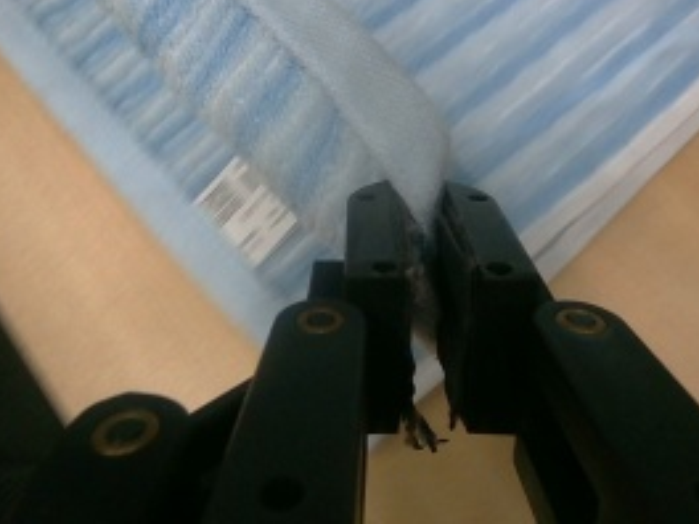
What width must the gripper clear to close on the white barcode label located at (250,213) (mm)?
17mm.
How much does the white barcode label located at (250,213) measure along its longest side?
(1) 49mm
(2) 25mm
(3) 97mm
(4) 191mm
2
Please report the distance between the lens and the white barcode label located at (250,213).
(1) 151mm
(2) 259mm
1
